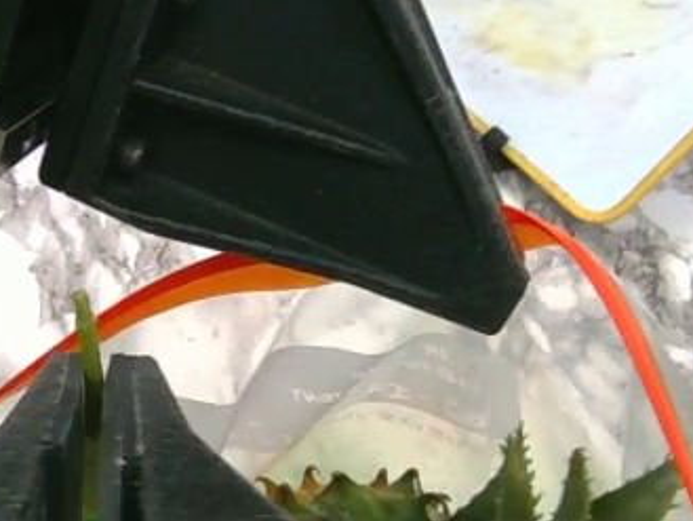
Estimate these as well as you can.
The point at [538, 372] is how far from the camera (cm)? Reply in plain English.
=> The range from the camera to the point at [538, 372] is 51.6 centimetres.
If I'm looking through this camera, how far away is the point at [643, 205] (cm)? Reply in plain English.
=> Measured from the camera, the point at [643, 205] is 59.5 centimetres away.
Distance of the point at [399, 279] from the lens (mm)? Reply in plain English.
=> The point at [399, 279] sits 168 millimetres from the camera.
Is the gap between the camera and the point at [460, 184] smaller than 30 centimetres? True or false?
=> true
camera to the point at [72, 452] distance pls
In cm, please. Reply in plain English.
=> From the lens, the point at [72, 452] is about 10.4 centimetres away.
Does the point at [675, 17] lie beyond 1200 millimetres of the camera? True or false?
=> false
